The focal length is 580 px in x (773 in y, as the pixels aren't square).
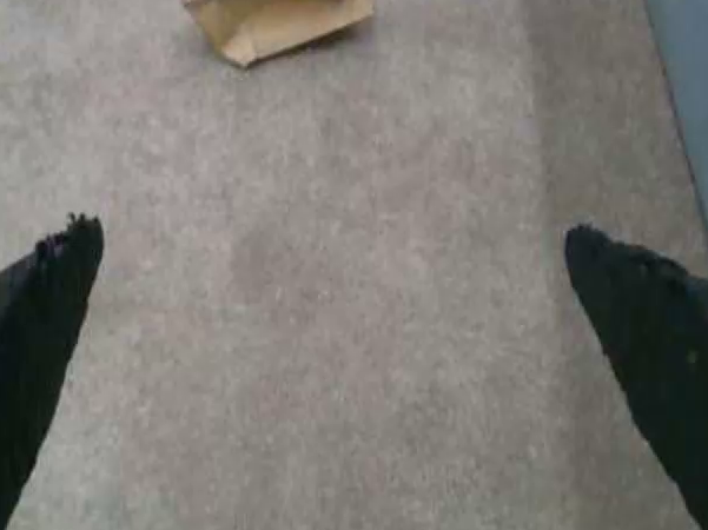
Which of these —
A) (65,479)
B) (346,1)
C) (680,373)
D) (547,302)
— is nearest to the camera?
(680,373)

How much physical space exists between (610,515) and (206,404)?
0.247 metres

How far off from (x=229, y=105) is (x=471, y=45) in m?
0.237

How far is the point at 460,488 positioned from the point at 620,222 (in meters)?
0.216

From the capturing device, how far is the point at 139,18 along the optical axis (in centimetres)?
56.7

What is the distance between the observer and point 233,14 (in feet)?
1.676

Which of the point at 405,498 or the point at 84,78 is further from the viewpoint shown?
the point at 84,78

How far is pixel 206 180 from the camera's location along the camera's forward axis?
46.2 cm

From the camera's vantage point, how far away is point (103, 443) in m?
0.350

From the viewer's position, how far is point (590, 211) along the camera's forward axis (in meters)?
0.465

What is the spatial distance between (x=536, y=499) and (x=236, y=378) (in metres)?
0.193

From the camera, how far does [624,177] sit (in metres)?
0.484

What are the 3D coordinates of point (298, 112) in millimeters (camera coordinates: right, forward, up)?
(-51, 505, 102)

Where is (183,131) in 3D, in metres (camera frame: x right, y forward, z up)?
(-0.151, 0.488, 0.088)

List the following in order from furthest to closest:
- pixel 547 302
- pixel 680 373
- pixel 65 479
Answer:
pixel 547 302
pixel 65 479
pixel 680 373

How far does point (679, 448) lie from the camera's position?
0.100 m

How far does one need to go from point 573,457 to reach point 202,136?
0.338 metres

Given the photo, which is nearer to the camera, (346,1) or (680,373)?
(680,373)

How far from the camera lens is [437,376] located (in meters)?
0.388

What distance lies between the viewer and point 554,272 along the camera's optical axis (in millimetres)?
434

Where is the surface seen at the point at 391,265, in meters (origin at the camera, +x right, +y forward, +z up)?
(0.026, 0.431, 0.000)

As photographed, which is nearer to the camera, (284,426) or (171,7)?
(284,426)

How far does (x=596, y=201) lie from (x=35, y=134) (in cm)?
47.4
